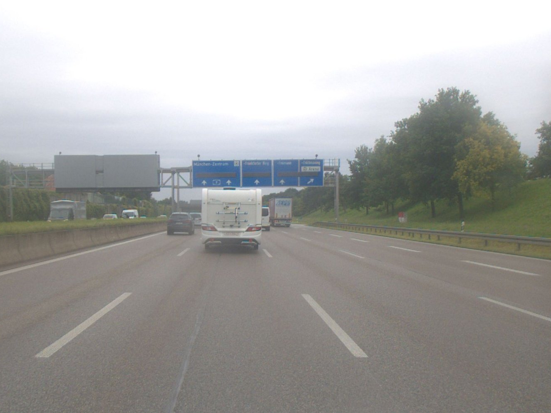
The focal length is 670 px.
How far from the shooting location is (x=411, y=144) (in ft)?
248

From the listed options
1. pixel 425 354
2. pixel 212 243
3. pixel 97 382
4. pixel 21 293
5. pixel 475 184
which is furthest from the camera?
pixel 475 184

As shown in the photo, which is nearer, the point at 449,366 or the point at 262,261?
the point at 449,366

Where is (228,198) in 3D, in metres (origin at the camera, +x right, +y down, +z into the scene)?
(-1.82, -0.29, 25.95)

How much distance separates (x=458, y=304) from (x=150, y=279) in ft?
23.8

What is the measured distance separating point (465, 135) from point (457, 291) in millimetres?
57222

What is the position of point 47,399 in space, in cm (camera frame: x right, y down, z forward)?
(-190, 153, 550)

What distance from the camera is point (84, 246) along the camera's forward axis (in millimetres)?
28250

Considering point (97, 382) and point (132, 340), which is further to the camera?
point (132, 340)

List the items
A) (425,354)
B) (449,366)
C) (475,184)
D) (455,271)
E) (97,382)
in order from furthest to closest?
(475,184)
(455,271)
(425,354)
(449,366)
(97,382)

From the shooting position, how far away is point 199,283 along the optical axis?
15.0 metres

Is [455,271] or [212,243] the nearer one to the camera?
[455,271]

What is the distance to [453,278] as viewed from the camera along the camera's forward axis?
17.5 m

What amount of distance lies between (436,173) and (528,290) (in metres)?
56.7

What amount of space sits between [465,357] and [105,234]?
28.5 metres

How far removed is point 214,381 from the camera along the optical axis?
629cm

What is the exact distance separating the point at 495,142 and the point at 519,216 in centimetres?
1037

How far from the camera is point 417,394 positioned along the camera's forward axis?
5.93 metres

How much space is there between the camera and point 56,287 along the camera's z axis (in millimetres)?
13489

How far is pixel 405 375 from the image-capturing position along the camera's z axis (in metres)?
6.60

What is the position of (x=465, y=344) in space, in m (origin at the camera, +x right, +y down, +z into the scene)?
(2.35, 1.62, 8.38)

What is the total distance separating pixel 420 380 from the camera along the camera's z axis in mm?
6427

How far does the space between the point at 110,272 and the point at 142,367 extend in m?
11.2
